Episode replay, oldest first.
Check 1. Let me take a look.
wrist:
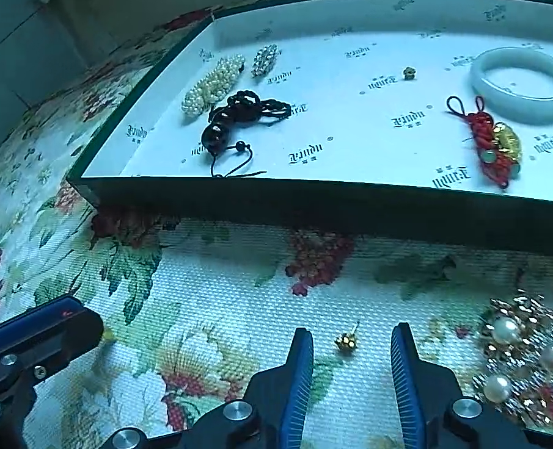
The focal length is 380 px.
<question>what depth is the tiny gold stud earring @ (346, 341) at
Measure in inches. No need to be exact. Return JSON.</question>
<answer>{"estimate_in": 5}</answer>
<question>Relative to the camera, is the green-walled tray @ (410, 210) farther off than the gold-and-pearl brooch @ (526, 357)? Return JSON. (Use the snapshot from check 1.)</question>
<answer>{"estimate": true}</answer>
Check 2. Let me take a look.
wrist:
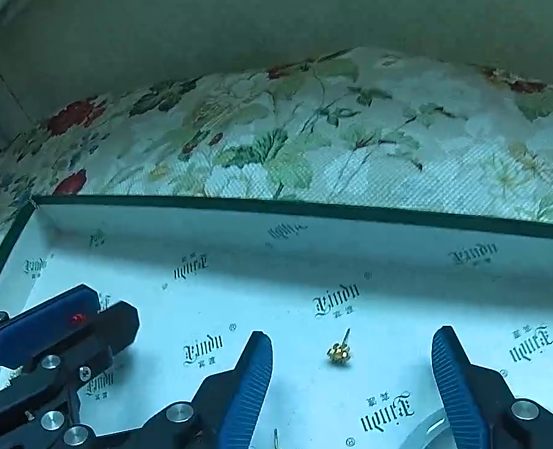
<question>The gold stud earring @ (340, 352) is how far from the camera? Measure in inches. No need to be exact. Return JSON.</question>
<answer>{"estimate_in": 5}</answer>
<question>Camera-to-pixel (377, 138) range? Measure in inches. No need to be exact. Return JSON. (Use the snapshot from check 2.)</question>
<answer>{"estimate_in": 8}</answer>
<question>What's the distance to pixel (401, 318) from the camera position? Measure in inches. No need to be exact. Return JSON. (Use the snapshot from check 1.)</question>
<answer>{"estimate_in": 5}</answer>
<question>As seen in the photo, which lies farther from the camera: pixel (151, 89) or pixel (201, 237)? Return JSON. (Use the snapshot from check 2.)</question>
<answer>{"estimate": "pixel (151, 89)"}</answer>
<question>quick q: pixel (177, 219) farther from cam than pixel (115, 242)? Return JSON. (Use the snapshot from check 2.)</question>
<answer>{"estimate": false}</answer>
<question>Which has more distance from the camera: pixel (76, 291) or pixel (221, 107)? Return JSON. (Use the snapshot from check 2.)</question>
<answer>{"estimate": "pixel (221, 107)"}</answer>
